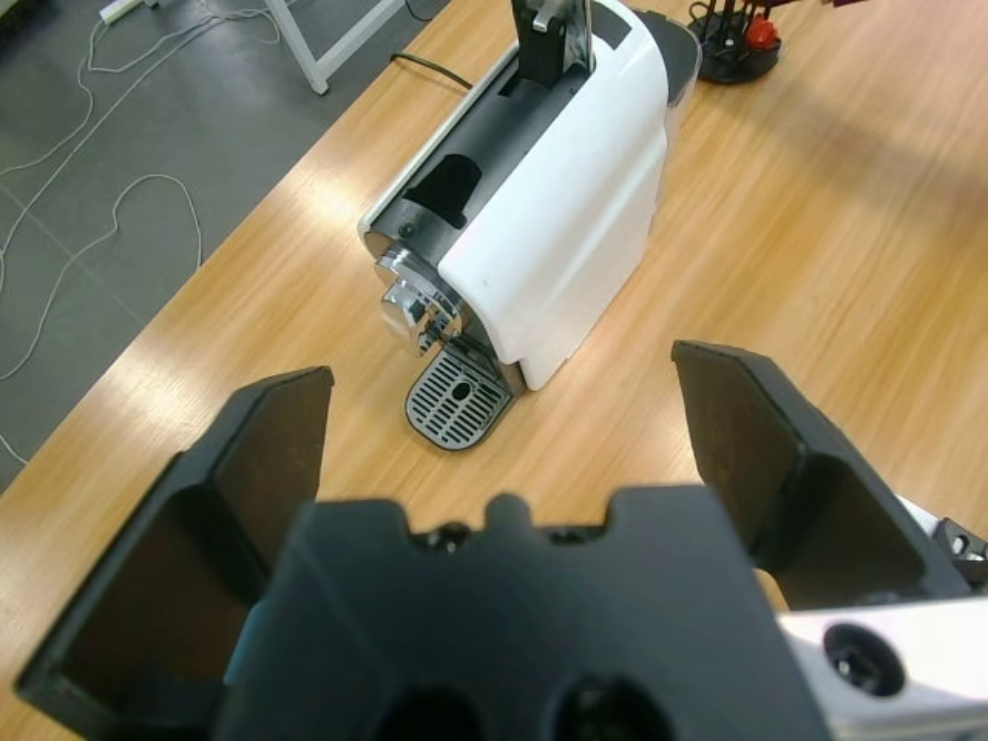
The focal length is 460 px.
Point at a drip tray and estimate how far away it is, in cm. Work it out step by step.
Location: (454, 405)
Endpoints: (418, 378), (488, 429)
Span in the image = sqrt((488 - 418)^2 + (429 - 378)^2) = 87 px
Actual span: about 8.2 cm
Depth = focal length * actual span / span in the image = 460 * 8.2 / 87 = 43.4 cm
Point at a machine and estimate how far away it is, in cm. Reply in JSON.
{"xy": [505, 238], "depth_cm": 24.0}
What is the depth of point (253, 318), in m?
0.501
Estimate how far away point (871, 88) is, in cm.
46.8
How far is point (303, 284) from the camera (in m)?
0.504
